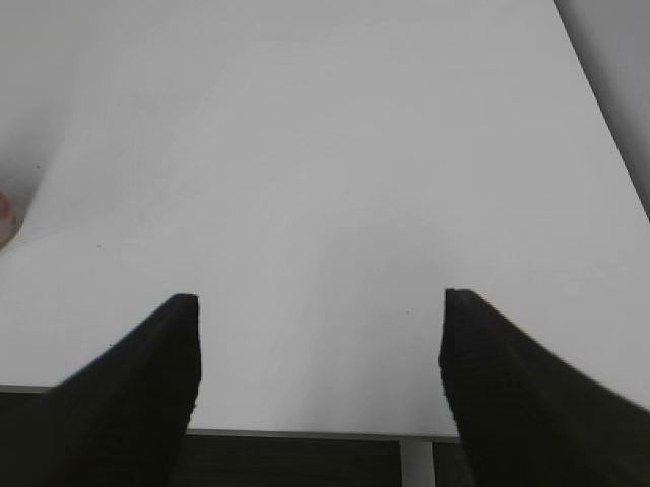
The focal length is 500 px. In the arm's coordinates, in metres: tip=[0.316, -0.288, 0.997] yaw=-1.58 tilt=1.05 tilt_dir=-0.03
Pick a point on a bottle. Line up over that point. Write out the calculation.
Bottle: pixel (5, 215)
Going straight down, the gripper lands at: (307, 485)
Gap right in the picture ≈ -0.249 m
Gap up in the picture ≈ 0.203 m
Picture right, in the arm's axes = (cos(yaw), sin(yaw)) = (cos(-1.58), sin(-1.58)) = (-0.009, -1.000)
Picture up, in the arm's axes = (-sin(yaw), cos(yaw)) = (1.000, -0.009)
Move = gap right × picture right + gap up × picture up = -0.249 × (-0.009, -1.000) + 0.203 × (1.000, -0.009) = (0.205, 0.247) m
Goal = tip + move = (0.316, -0.288) + (0.205, 0.247) = (0.521, -0.041) m
Distance to move = √(0.205² + 0.247²) = 0.321 m
Lined up before the move (within 0.02 m)? 0.321 ≥ 0.02, so no
